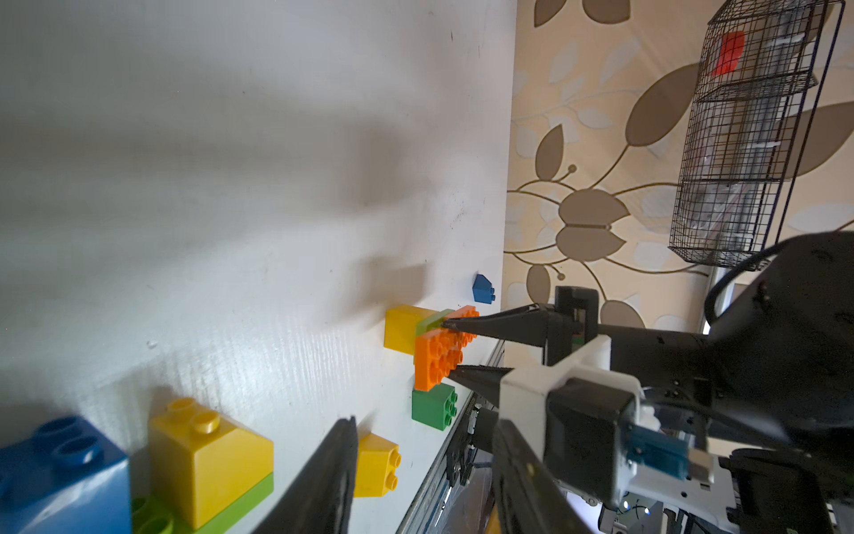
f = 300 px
The yellow brick seen at column 211, row 459 — how much sideways and how much up or down to line up? Roughly is fine. Tell me briefly.
Answer:
Roughly 0.08 m to the left and 0.02 m down.
If the hand keeps moving straight where it points, how far until the fingertips are level with the green brick seen at column 434, row 405? Roughly is fine. Tell me briefly.
Answer:
Close to 0.15 m.
How far into the scene is the yellow brick seen at column 211, row 459, counting from the camera? Roughly is fine. Tell me briefly.
Answer:
0.11 m or so.
